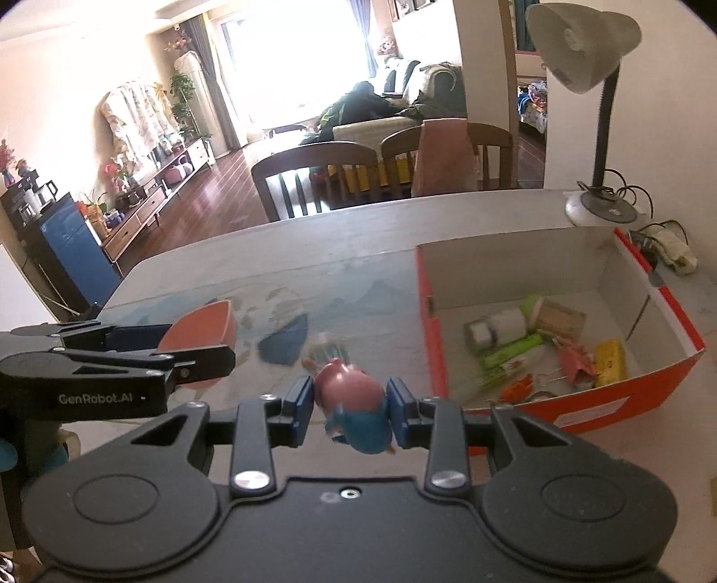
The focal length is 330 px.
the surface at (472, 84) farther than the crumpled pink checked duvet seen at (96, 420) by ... not in this picture
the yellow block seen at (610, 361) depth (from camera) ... 275 millimeters
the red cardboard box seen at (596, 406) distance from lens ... 217 millimeters
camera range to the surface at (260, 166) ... 1045 millimeters
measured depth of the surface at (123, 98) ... 2369 millimeters
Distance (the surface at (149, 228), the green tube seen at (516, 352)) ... 3427 millimeters
